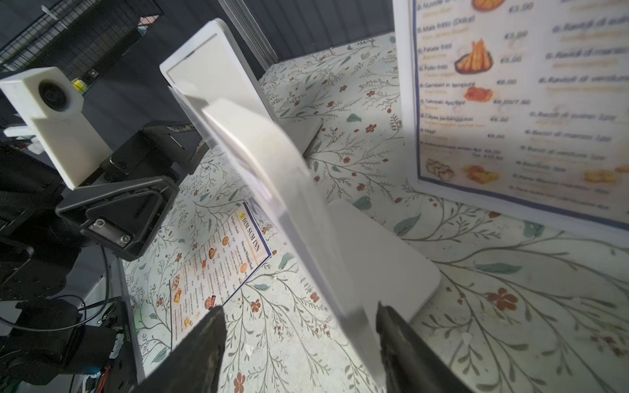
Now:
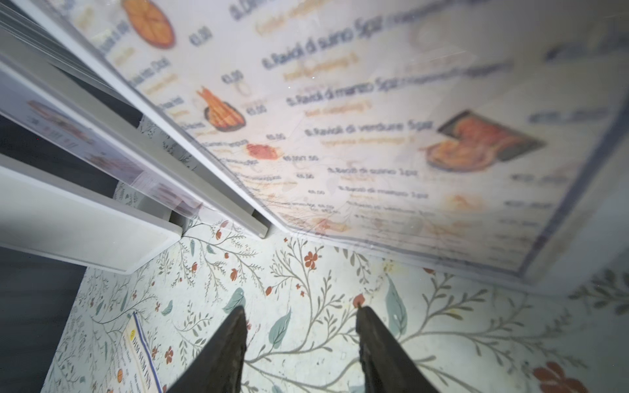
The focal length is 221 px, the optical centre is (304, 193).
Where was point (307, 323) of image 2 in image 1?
[437, 223]
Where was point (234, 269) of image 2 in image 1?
[361, 184]
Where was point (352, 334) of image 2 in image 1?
[484, 233]
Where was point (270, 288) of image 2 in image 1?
[400, 198]
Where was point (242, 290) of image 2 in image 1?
[369, 197]
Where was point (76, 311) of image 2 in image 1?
[177, 197]
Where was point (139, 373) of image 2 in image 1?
[246, 240]
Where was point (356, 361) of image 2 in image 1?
[485, 250]
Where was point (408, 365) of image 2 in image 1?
on the gripper
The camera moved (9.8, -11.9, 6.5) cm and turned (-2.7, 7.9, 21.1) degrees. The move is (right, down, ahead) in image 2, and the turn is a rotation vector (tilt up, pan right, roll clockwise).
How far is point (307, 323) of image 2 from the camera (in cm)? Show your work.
In image 1: (437, 223)
Lens distortion: small, but non-square pixels can throw off triangulation
Depth by eye ≈ 17.0 cm
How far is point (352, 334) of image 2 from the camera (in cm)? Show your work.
In image 1: (484, 233)
Lens distortion: small, but non-square pixels can throw off triangulation
Depth by eye ≈ 14.9 cm
